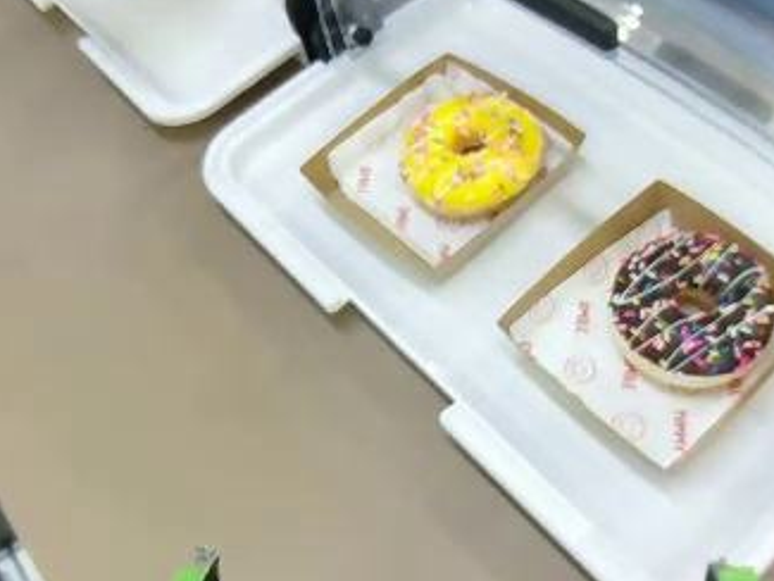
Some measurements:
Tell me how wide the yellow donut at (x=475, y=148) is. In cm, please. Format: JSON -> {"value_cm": 9.0}
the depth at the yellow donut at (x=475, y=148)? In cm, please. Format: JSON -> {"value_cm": 55.2}
